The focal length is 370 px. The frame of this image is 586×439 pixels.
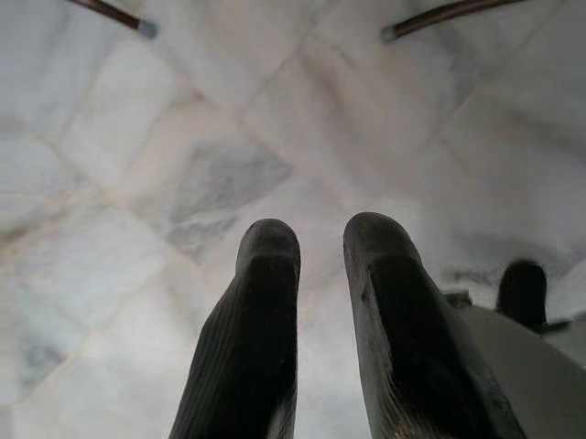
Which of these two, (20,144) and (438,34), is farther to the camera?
(20,144)

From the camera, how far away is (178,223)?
67.4cm

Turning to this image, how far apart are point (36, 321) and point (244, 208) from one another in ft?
1.54

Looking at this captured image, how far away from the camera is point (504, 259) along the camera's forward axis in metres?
0.62

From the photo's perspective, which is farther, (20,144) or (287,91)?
(20,144)

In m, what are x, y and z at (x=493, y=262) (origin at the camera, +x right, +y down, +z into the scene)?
(0.331, 0.074, 0.624)

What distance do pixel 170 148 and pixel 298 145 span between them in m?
0.23

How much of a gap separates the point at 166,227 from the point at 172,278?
9.4 centimetres

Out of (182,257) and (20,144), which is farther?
(20,144)

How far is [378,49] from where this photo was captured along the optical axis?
2.085 feet

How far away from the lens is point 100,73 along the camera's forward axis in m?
0.71

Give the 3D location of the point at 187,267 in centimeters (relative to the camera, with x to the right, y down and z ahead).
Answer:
(-19.6, 8.9, 67.4)

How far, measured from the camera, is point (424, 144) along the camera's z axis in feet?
2.07

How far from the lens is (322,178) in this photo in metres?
0.65

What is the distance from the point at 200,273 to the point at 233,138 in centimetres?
24.9

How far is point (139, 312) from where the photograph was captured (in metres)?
0.69

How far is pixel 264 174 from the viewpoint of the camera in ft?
2.15

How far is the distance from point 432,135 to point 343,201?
0.19 m

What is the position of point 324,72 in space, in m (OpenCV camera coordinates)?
(0.050, -0.251, 0.644)

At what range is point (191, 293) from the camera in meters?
0.67

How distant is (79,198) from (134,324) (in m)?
0.26
